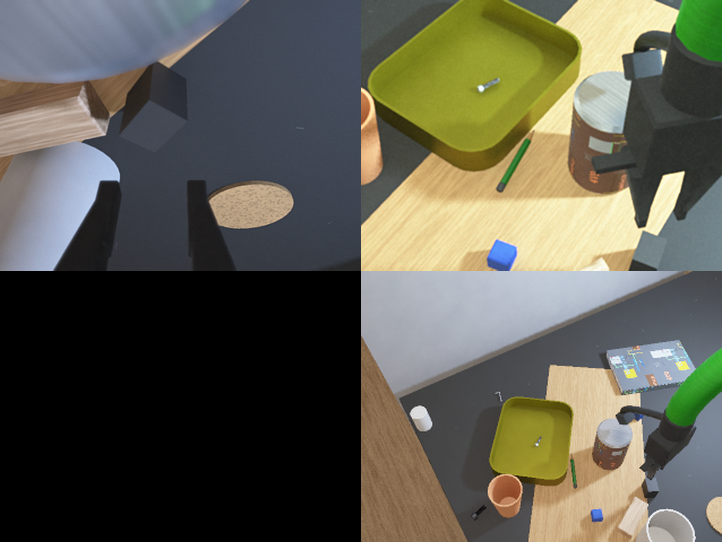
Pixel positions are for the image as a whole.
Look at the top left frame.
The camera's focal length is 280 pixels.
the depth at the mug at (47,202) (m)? 0.170m
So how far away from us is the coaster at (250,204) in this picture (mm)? 268mm
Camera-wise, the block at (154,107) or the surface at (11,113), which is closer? The block at (154,107)
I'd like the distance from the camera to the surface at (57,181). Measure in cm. 18.1cm
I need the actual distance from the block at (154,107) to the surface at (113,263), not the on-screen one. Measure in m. 0.330m
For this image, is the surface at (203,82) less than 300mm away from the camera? Yep
